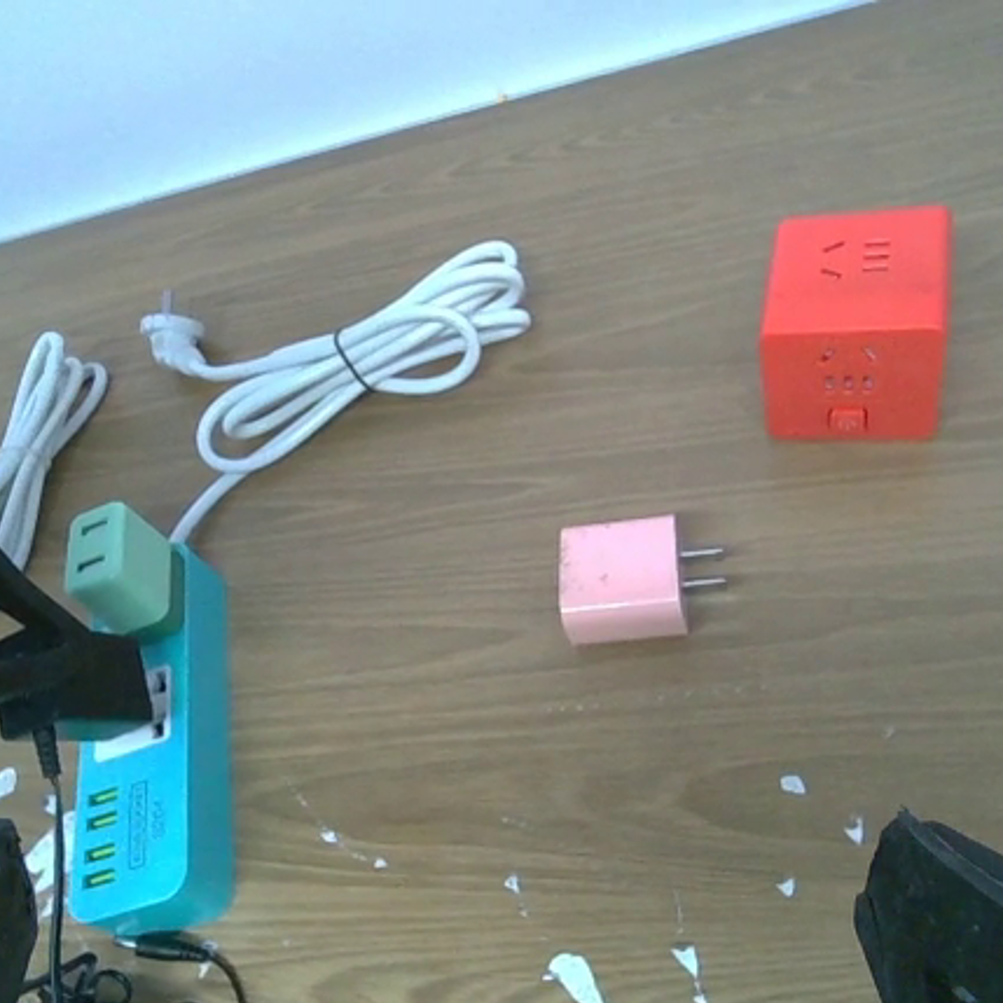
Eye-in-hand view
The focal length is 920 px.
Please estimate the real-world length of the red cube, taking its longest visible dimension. 8.0 centimeters
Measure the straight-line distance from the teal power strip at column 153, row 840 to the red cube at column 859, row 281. 31.4 centimeters
